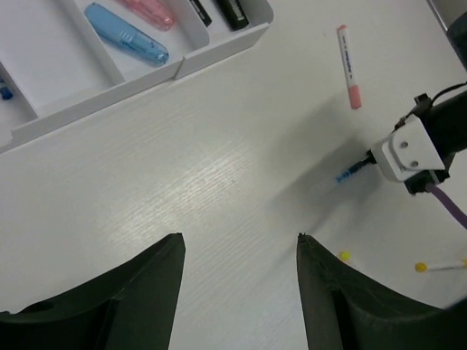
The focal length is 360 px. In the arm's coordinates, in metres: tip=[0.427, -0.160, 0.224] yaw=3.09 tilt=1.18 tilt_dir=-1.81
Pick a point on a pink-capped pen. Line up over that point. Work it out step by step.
Pink-capped pen: at (348, 67)
Going straight down, the gripper lands at: (153, 272)
Gap right in the image ≈ 0.250 m
Gap up in the image ≈ 0.287 m
Image right, in the arm's axes = (cos(yaw), sin(yaw)) = (cos(3.09), sin(3.09)) = (-0.999, 0.052)
Image up, in the arm's axes = (-sin(yaw), cos(yaw)) = (-0.052, -0.999)
Move = gap right · image right + gap up · image up = 0.250 · (-0.999, 0.052) + 0.287 · (-0.052, -0.999) = (-0.265, -0.274) m
Target = tip + move = (0.427, -0.160) + (-0.265, -0.274) = (0.162, -0.434) m
Distance to move = √((-0.265)² + (-0.274)²) = 0.381 m
Lined up already (within 0.02 m)? 0.381 ≥ 0.02, so no
